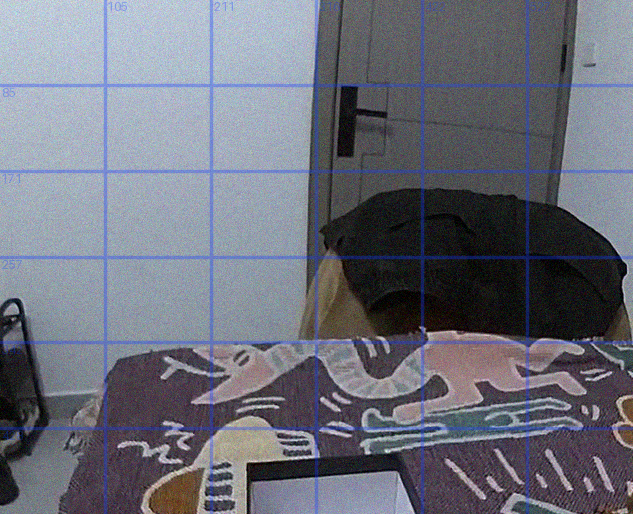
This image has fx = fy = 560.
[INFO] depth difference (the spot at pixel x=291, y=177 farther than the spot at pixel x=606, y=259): 0.982 m.
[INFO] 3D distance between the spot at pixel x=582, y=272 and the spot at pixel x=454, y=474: 0.510 m.
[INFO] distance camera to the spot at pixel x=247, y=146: 1.780 m.
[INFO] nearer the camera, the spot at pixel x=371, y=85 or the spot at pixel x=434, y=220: The spot at pixel x=434, y=220.
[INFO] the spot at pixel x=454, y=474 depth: 0.414 m.
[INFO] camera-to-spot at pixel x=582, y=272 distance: 0.793 m.
